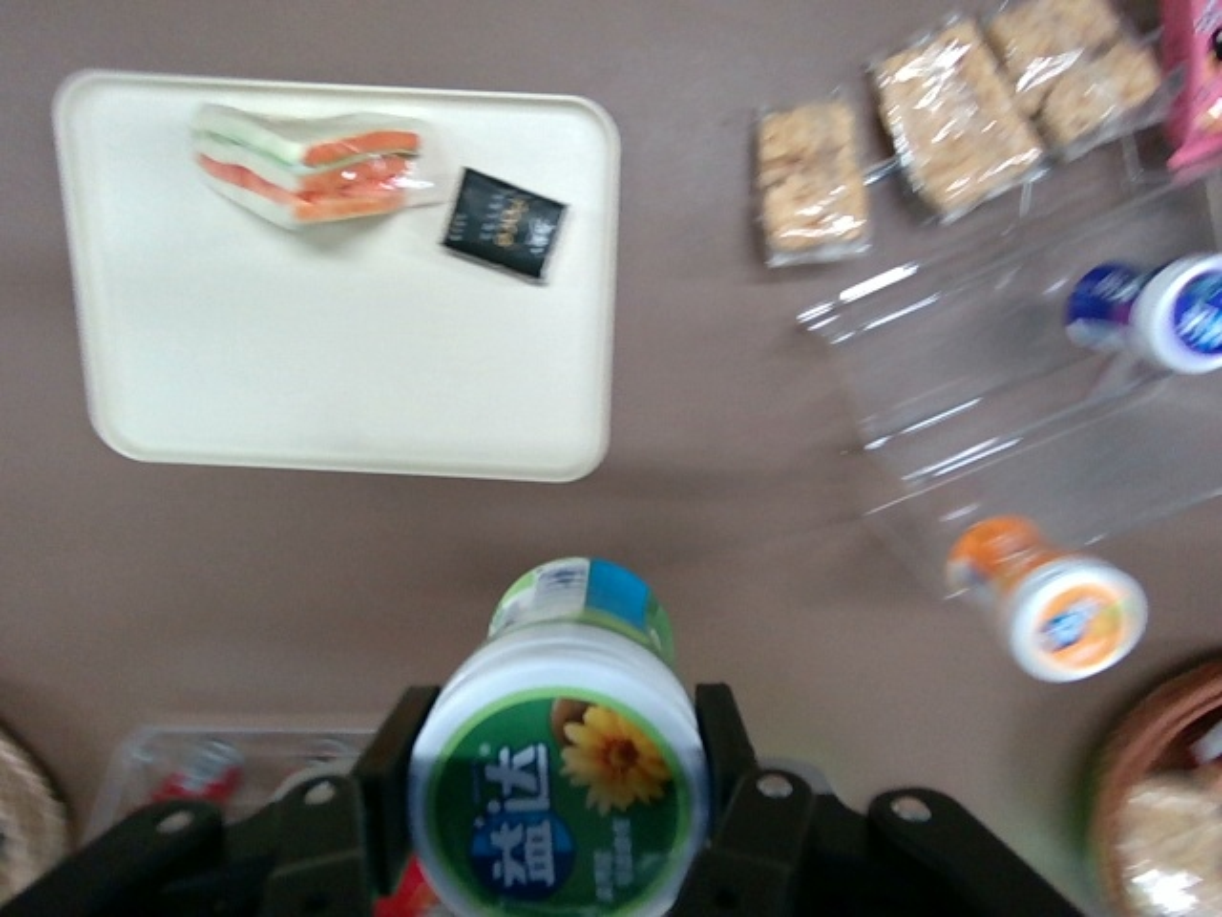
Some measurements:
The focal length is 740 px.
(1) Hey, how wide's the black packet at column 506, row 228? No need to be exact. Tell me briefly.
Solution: About 69 millimeters across.
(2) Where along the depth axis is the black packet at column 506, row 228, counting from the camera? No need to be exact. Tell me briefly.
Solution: Roughly 486 millimeters.
